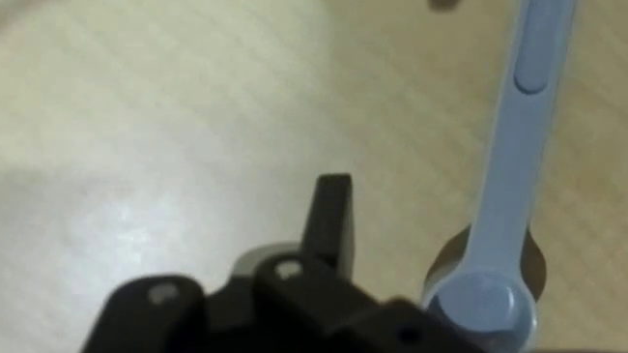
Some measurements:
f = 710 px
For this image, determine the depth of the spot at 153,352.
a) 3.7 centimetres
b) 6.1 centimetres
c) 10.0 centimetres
c)
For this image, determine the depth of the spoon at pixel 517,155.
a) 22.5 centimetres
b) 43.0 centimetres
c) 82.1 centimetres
a)
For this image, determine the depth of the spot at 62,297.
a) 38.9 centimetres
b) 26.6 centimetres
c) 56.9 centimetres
b)
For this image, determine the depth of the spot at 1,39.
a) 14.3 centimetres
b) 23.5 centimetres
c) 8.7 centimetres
b)
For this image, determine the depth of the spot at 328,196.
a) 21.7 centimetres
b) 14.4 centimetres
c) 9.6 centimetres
b)
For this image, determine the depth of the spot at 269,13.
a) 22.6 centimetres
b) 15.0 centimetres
a)
